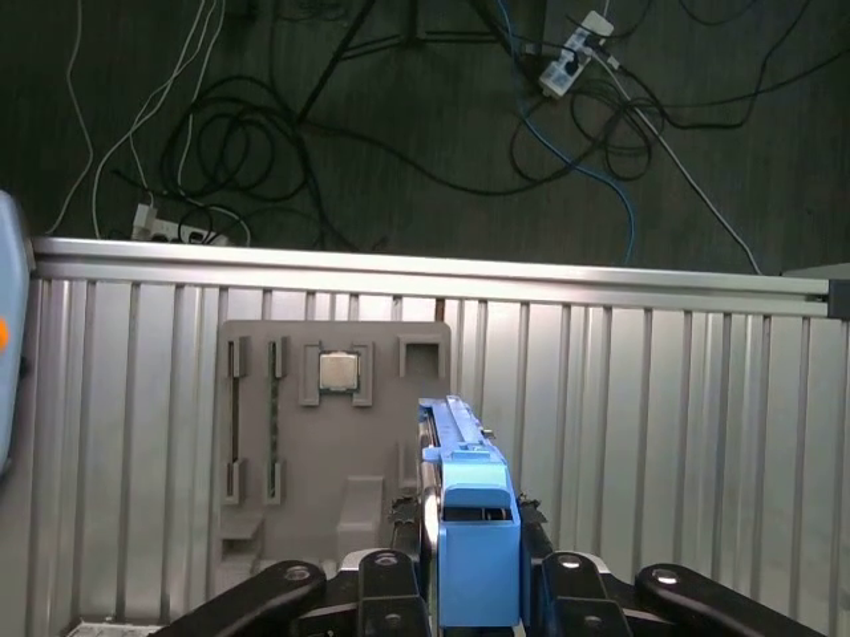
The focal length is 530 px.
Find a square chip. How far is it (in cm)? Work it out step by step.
Pixel: (339, 373)
Edges: (319, 372), (359, 372)
Apparent size = 359 − 319 = 40 px
Real size ≈ 3.5 cm
Depth = focal length × real size / apparent size = 530 × 3.5 / 40 = 46.4 cm
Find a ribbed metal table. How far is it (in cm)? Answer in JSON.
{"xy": [664, 425], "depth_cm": 49.6}
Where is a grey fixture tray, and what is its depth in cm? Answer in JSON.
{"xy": [334, 458], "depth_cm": 47.3}
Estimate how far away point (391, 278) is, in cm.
48.4
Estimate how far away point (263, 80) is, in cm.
128.6
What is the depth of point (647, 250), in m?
1.326
